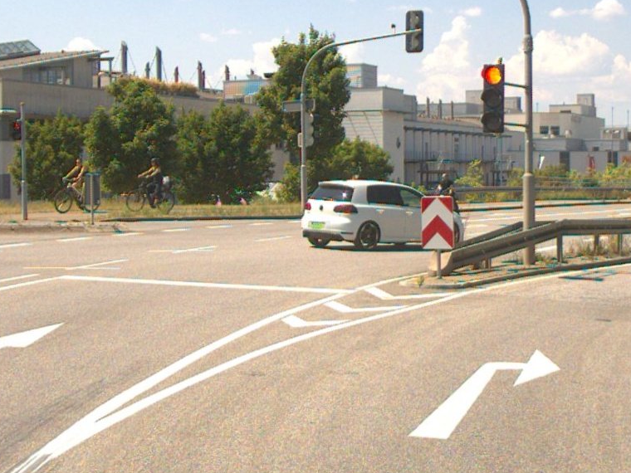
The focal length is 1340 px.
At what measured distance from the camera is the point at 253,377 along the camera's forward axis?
10505 millimetres

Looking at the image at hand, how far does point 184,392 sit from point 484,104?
14.1 meters

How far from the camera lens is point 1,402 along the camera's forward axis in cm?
888

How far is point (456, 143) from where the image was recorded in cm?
2009

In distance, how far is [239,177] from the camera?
79998 mm

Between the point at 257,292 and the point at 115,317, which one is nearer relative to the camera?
the point at 115,317

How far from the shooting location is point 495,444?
812cm

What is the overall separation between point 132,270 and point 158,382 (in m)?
11.0

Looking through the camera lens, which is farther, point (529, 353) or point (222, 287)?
point (222, 287)

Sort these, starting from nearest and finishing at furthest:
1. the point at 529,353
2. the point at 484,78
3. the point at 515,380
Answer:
the point at 515,380 < the point at 529,353 < the point at 484,78

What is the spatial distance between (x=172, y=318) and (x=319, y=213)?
14.5 m

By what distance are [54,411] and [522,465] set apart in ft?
9.99

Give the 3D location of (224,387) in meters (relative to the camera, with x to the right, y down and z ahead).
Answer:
(-0.68, 1.07, 9.99)

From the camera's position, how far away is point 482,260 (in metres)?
22.9

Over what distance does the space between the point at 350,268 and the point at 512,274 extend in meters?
2.81

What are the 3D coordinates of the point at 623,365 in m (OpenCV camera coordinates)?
(2.75, 1.10, 11.96)

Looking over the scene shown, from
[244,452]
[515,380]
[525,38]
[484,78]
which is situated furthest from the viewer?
[525,38]

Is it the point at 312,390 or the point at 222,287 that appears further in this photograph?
the point at 222,287

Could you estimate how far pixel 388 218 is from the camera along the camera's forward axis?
2957 centimetres

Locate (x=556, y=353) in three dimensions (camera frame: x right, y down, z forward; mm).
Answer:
(2277, 1053, 12650)

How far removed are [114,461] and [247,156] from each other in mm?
71759

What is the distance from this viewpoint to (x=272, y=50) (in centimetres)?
6357

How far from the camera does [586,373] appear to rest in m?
11.2
